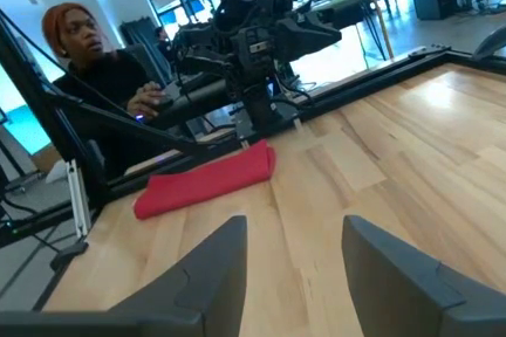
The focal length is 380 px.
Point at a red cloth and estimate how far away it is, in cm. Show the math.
Pixel: (179, 190)
Edge pixels: (135, 202), (274, 157)
Apparent span = √((274 − 135)² + (202 − 157)²) = 146 px
Actual span ≈ 25.0 cm
Distance from the camera = focal length × actual span / apparent span = 380 × 25.0 / 146 = 65.1 cm
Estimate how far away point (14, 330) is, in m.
0.034
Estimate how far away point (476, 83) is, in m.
0.592
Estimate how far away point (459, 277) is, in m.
0.068
